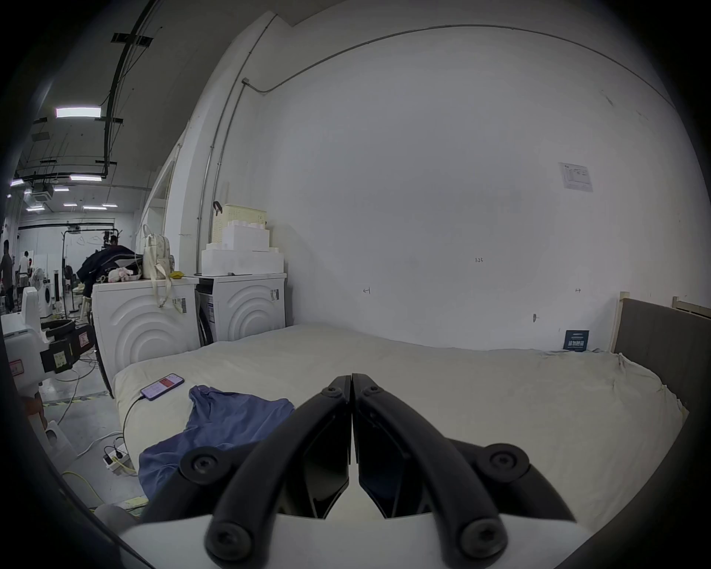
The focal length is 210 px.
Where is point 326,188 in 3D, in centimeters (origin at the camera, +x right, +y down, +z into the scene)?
(-20.9, -68.8, 139.7)

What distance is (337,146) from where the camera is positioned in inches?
52.52

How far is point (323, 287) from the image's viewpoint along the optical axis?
4.766 feet

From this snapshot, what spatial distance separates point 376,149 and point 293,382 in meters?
1.386

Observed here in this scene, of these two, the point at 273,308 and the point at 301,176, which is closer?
the point at 273,308

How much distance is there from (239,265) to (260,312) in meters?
0.327

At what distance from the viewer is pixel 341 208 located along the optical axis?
1.347 m

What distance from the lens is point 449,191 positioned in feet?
3.340

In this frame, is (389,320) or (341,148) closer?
(389,320)

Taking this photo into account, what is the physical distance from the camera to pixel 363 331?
1320mm

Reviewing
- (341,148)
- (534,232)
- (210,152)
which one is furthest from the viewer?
(210,152)

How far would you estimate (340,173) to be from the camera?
1.337 m

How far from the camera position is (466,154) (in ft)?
3.096

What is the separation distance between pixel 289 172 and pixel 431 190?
3.916 feet

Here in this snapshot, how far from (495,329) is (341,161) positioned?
144.6 centimetres

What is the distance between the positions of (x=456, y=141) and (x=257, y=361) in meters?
1.530

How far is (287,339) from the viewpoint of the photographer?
1051 mm

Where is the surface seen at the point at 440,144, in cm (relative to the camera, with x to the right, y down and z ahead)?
(50.3, -83.3, 100.5)

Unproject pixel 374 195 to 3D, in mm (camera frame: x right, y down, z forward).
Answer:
(115, -558, 1232)

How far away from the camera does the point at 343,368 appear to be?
0.771m

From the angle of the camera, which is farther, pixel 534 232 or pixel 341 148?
pixel 341 148

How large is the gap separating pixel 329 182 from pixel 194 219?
1.283 meters

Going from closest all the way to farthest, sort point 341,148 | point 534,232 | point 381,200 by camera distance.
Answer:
point 534,232 < point 381,200 < point 341,148
